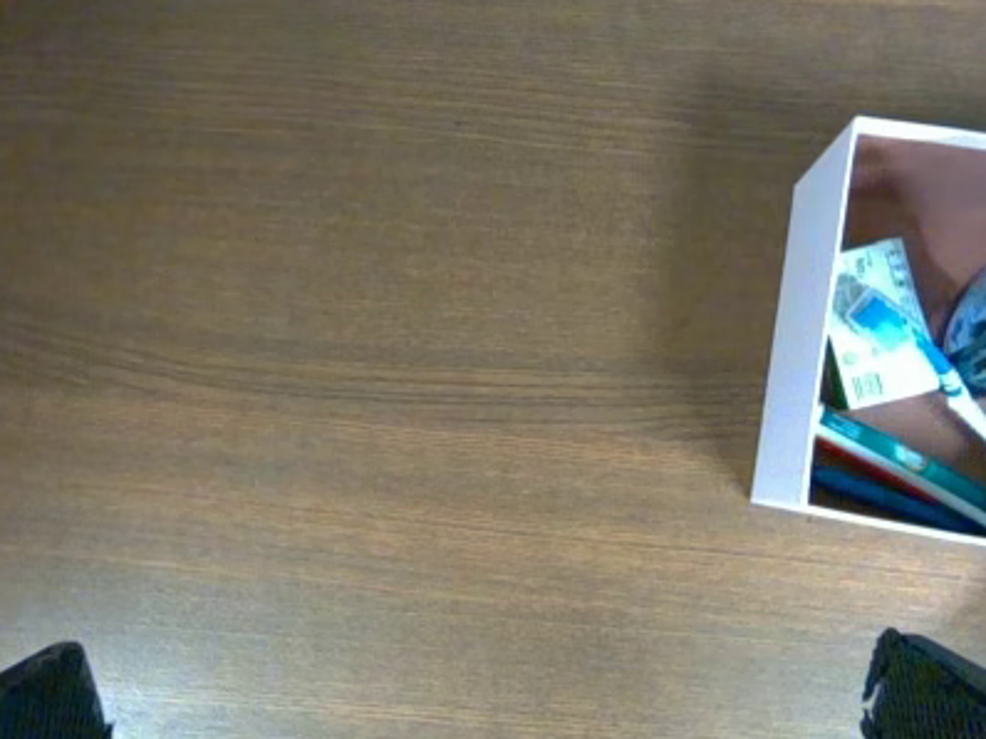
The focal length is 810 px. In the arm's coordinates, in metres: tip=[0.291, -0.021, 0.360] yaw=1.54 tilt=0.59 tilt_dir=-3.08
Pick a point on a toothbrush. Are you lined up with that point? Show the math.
Toothbrush: at (875, 313)
Where the gripper would land: (532, 541)
Error right in the picture ≈ 0.181 m
Error up in the picture ≈ 0.124 m
Picture right, in the arm's axes = (cos(yaw), sin(yaw)) = (cos(1.54), sin(1.54)) = (0.031, 1.000)
Picture up, in the arm's axes = (-sin(yaw), cos(yaw)) = (-1.000, 0.031)
Move = error right × picture right + error up × picture up = 0.181 × (0.031, 1.000) + 0.124 × (-1.000, 0.031) = (-0.118, 0.185) m
Goal = tip + move = (0.291, -0.021) + (-0.118, 0.185) = (0.173, 0.164) m
Distance to move = √((-0.118)² + 0.185²) = 0.219 m
Lined up (within 0.02 m)? 0.219 ≥ 0.02, so no
